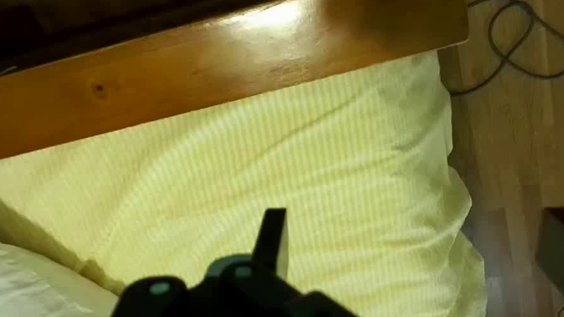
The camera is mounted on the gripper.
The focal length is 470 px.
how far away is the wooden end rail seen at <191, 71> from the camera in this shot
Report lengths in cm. 38.2 cm
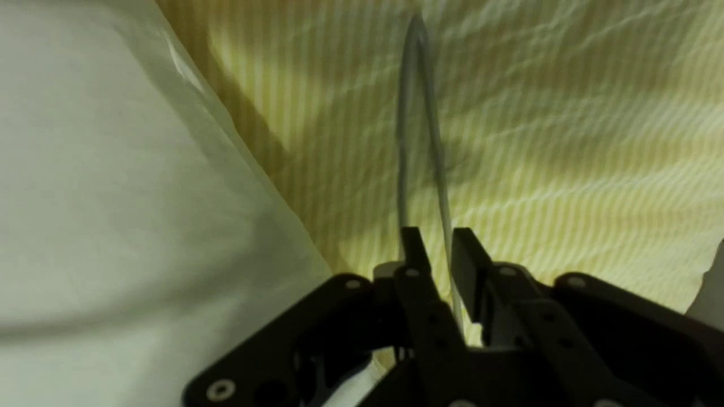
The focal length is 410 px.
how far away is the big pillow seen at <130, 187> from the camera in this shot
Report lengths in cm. 12.6 cm
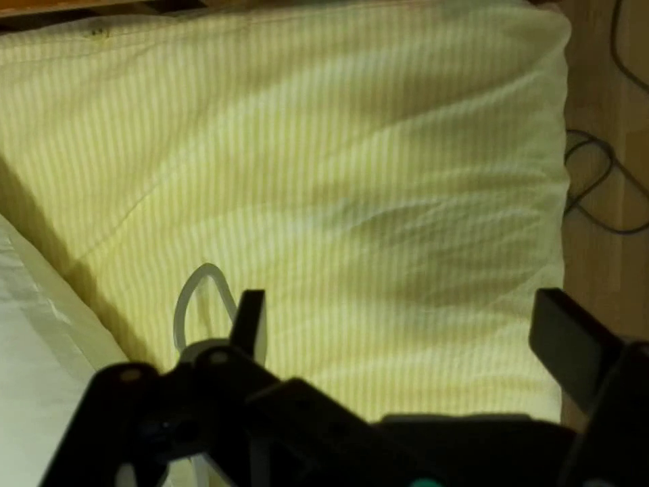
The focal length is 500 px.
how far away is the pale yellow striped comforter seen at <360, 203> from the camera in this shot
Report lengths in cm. 39.1 cm
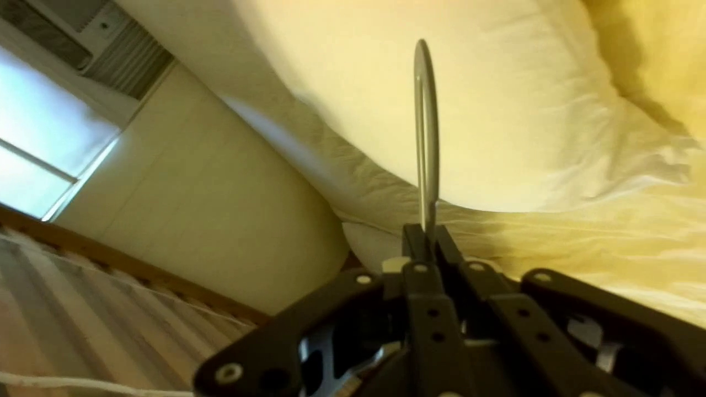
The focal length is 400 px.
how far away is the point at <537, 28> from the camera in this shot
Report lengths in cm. 35.3 cm
